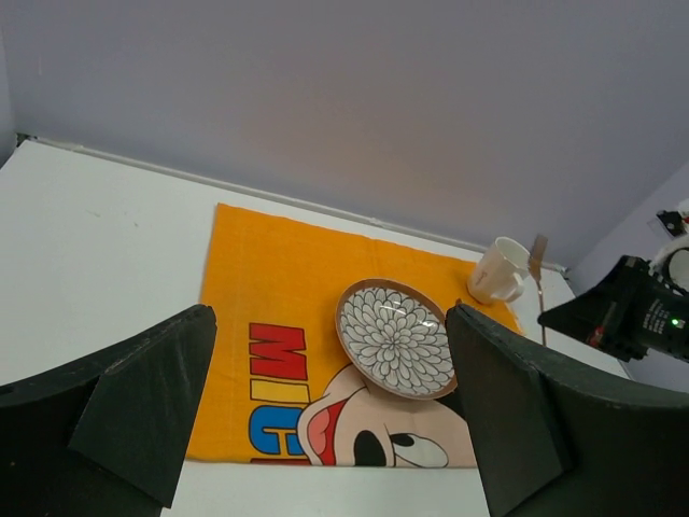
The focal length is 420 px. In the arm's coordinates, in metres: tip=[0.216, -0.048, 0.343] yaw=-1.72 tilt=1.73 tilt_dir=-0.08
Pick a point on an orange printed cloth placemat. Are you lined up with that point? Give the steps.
Orange printed cloth placemat: at (285, 399)
Where the gripper would land, going straight down: below the picture
Gap right in the picture ≈ 0.062 m
Gap up in the picture ≈ 0.167 m
Picture right, in the arm's axes = (cos(yaw), sin(yaw)) = (cos(-1.72), sin(-1.72)) = (-0.149, -0.989)
Picture up, in the arm's axes = (-sin(yaw), cos(yaw)) = (0.989, -0.149)
Move = gap right · picture right + gap up · picture up = 0.062 · (-0.149, -0.989) + 0.167 · (0.989, -0.149) = (0.156, -0.086) m
Goal = tip + move = (0.216, -0.048) + (0.156, -0.086) = (0.372, -0.134) m
Distance to move = √(0.156² + (-0.086)²) = 0.178 m
Lined up (within 0.02 m)? 0.178 ≥ 0.02, so no
